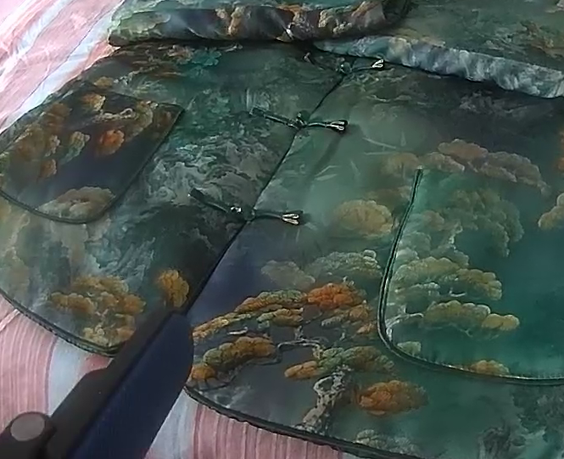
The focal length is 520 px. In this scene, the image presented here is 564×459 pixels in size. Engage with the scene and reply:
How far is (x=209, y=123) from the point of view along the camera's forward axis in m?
0.422

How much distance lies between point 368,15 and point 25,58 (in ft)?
1.420

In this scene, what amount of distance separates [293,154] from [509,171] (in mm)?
158

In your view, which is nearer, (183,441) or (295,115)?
(183,441)

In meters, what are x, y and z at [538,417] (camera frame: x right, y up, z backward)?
(0.126, -0.102, -0.235)

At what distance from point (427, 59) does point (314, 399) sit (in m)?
0.307

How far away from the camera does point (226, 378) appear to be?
0.915 ft

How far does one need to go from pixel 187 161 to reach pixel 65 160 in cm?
10.6

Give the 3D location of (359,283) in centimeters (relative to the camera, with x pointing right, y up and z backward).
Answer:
(4.6, -3.3, -31.3)

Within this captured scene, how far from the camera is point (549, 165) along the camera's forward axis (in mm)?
342

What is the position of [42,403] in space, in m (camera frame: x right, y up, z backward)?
(-0.158, -0.113, -0.298)

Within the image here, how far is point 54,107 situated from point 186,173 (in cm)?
17.1

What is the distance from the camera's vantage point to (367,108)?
1.345 feet

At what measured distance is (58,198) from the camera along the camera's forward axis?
14.67 inches

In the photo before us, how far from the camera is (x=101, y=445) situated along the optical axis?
78mm

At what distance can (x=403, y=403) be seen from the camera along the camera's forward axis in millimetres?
258

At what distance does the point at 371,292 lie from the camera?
0.308 metres

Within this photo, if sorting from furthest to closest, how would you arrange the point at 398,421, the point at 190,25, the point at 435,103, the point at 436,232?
the point at 190,25 > the point at 435,103 > the point at 436,232 > the point at 398,421

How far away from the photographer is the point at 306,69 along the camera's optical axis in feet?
1.503

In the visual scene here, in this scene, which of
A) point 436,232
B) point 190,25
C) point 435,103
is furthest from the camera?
point 190,25

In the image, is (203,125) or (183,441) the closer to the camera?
(183,441)

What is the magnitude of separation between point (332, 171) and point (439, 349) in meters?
0.153

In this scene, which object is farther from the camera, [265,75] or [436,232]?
[265,75]
